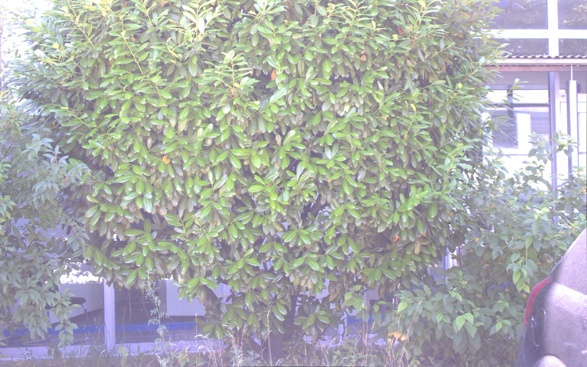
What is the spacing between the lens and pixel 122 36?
21.3 ft

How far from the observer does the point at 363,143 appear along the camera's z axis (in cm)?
663

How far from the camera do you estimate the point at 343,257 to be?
23.2 ft

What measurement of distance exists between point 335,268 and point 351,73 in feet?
4.23

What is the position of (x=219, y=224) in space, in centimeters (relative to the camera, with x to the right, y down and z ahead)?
(-46, 29, 668)

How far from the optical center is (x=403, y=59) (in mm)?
6772

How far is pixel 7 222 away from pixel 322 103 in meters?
2.07

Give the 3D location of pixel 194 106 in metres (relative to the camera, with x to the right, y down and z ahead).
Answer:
(-0.61, -0.45, 6.57)

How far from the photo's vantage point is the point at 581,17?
12795 mm

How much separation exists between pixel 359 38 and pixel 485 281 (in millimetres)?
2401

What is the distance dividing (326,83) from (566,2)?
5.56m

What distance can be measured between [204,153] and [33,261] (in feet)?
4.57

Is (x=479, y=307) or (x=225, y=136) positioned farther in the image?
(x=479, y=307)

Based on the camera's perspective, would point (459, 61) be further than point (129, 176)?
Yes

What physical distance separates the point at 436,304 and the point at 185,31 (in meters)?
2.57

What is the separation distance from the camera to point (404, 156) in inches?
274

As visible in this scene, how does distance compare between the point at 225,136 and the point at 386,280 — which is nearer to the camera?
the point at 225,136

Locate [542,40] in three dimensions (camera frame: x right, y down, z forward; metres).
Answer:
(2.70, -1.49, 11.31)

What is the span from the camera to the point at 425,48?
22.7ft

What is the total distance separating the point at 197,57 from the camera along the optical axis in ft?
21.9

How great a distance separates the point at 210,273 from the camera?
22.3 ft
